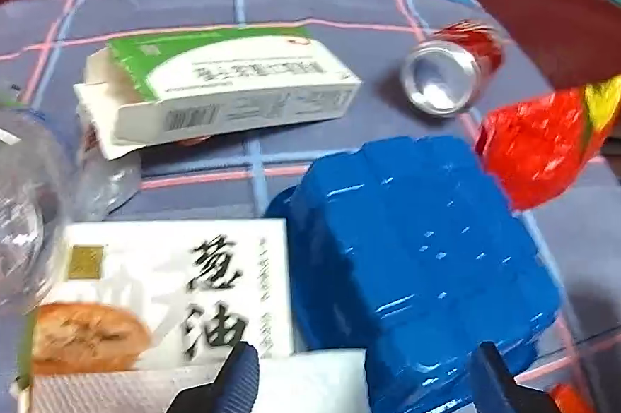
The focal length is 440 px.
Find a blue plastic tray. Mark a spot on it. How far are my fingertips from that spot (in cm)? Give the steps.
Where the fingertips would meet: pixel (360, 358), depth ≈ 13.1 cm
Blue plastic tray: pixel (414, 265), depth ≈ 17.8 cm
Ahead = object depth − fingertip depth = 17.8 − 13.1 = 4.7 cm
Right of the fingertips ≈ 2.2 cm
Down from the fingertips ≈ -2.6 cm
Total distance = √(ahead² + right² + down²) = √(4.7² + 2.2² + (-2.6)²) = 5.8 cm
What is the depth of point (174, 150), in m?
0.243
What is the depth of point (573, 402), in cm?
20.6
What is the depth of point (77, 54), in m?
0.268
